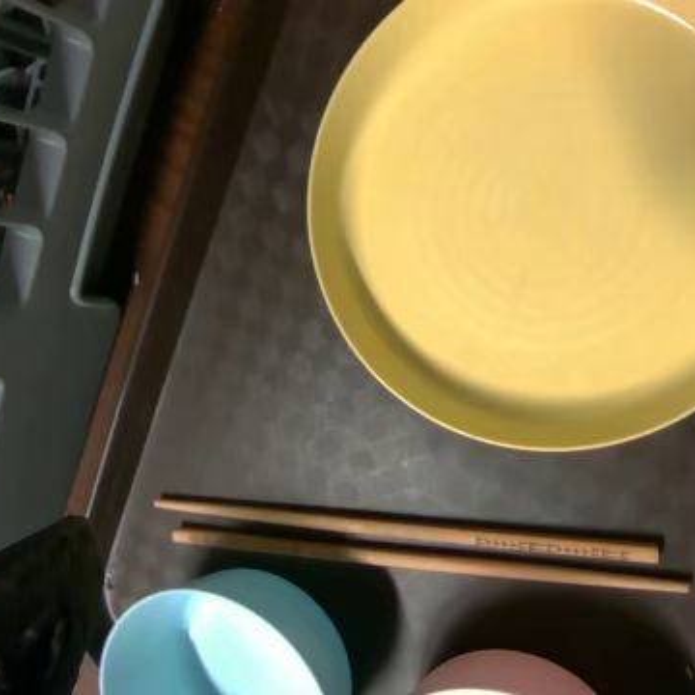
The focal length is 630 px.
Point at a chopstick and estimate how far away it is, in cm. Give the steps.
Position in the image: (417, 531)
Edges: (155, 505), (658, 554)
Apparent size = √((658 - 155)² + (554 - 505)²) = 505 px
Real size ≈ 24.0 cm
Distance = focal length × real size / apparent size = 630 × 24.0 / 505 = 29.9 cm
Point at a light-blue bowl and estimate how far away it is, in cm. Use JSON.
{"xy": [234, 636], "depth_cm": 31.7}
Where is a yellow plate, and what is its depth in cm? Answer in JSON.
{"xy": [568, 176], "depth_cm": 24.1}
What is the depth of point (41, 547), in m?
0.082
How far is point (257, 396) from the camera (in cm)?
29.7
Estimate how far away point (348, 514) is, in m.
0.290
